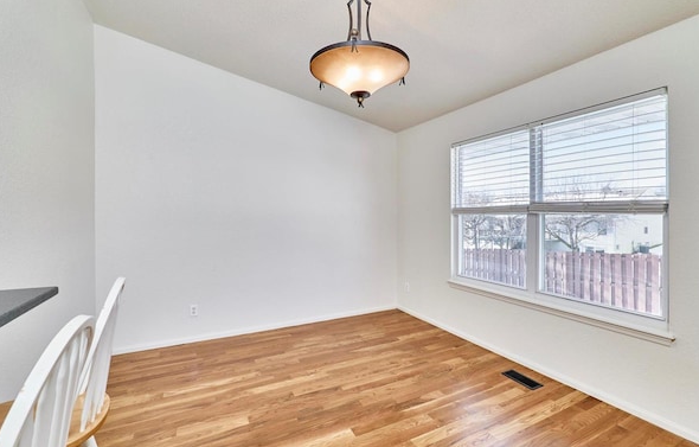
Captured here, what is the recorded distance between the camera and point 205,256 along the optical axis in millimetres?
3454

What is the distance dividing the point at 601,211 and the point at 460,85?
1.57 meters

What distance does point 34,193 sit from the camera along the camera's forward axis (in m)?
1.95

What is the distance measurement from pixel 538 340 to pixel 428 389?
3.45 ft

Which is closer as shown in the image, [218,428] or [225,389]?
[218,428]

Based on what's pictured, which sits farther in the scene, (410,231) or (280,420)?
(410,231)

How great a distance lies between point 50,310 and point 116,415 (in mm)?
820

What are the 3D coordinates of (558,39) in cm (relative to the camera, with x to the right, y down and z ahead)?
(143, -126, 216)

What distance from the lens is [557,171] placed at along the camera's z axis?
2.60 m

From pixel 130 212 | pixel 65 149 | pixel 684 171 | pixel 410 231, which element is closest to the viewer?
pixel 684 171

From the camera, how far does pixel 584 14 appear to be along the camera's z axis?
6.26 ft

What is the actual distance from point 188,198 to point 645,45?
392 cm

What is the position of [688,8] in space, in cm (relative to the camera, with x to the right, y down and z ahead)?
(192, -121, 177)

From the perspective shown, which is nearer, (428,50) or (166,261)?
(428,50)

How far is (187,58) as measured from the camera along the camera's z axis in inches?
132

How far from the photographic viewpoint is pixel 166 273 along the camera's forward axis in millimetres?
3305

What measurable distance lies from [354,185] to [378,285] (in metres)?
1.41

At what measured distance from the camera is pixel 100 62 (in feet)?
9.94

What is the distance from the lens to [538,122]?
2681 mm

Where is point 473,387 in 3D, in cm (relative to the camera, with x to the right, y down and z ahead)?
(95, 125, 249)

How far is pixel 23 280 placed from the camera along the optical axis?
1.79 meters

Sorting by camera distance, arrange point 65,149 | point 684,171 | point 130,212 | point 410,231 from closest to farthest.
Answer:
point 684,171
point 65,149
point 130,212
point 410,231

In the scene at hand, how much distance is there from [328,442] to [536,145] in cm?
274
